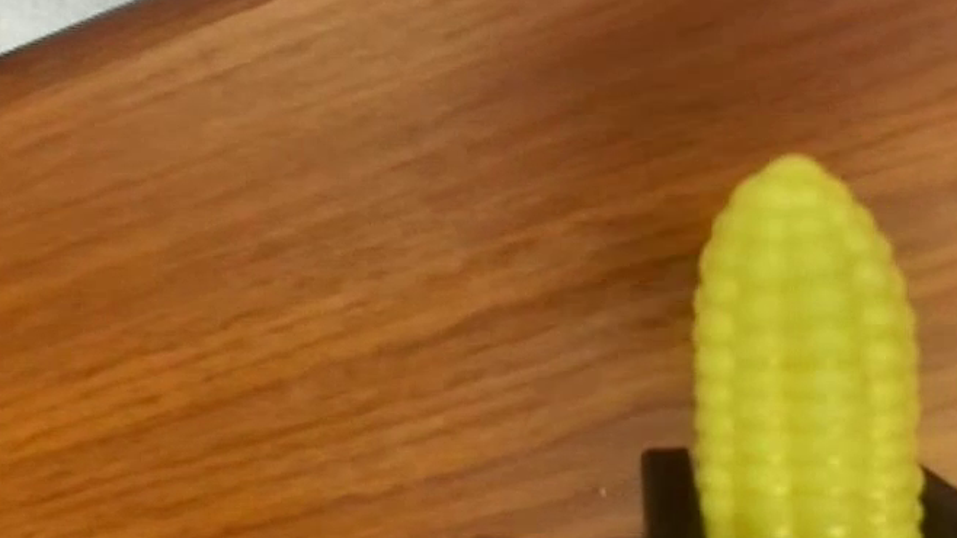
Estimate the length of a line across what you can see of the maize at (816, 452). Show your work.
True size ≈ 3.0 cm
Edges: (694, 452), (918, 452)
Size in pixels = 918 − 694 = 224 px
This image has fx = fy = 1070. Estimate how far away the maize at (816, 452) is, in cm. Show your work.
Depth = focal length × true size / size in pixels = 1070 × 3.0 / 224 = 14.3 cm
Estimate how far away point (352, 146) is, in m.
0.18
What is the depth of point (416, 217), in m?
0.18
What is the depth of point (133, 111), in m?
0.18
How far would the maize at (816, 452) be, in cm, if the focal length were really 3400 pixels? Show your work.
Depth = focal length × true size / size in pixels = 3400 × 3.0 / 224 = 45.5 cm
